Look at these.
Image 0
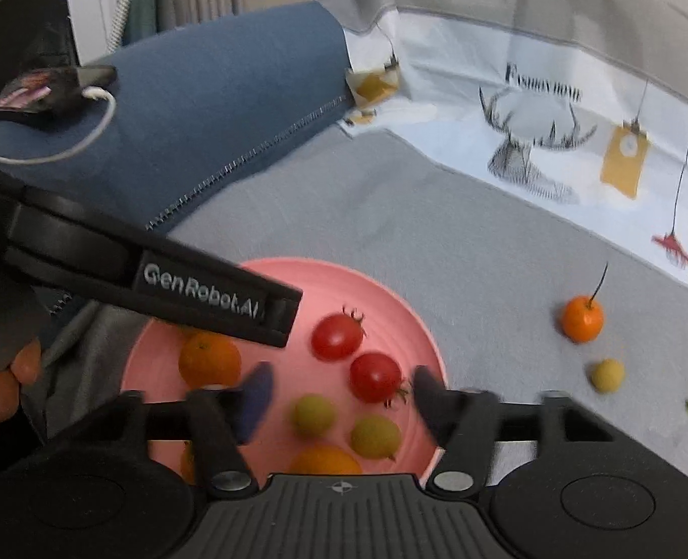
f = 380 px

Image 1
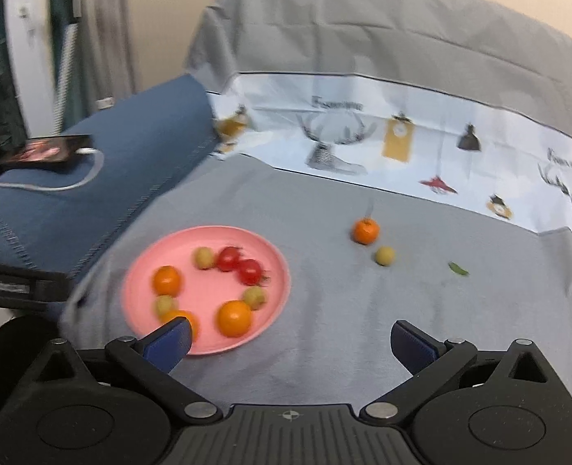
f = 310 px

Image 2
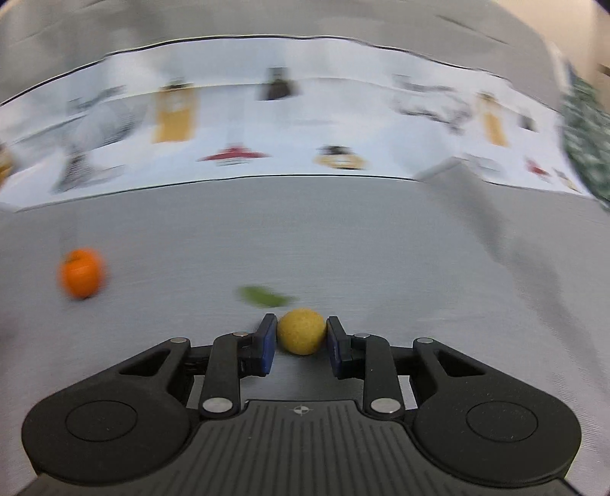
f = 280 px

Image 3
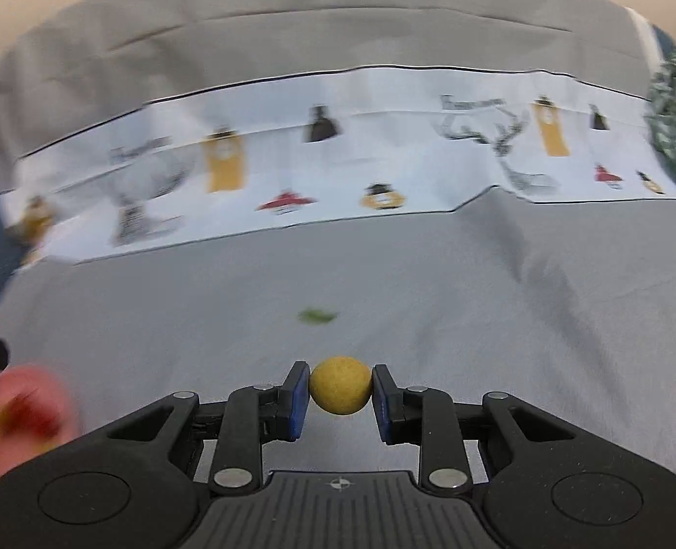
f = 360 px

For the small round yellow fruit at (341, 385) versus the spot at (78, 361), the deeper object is the spot at (78, 361).
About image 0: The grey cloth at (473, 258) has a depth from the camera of 33.0 centimetres.
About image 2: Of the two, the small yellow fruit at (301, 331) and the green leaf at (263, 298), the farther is the green leaf.
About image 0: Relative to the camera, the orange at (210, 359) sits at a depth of 21.3 centimetres.
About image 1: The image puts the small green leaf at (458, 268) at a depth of 39.9 centimetres.
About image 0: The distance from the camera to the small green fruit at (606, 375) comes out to 22.9 centimetres.
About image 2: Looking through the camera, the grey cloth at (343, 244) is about 23.3 centimetres away.
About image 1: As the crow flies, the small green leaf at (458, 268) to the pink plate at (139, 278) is 44.1 centimetres.
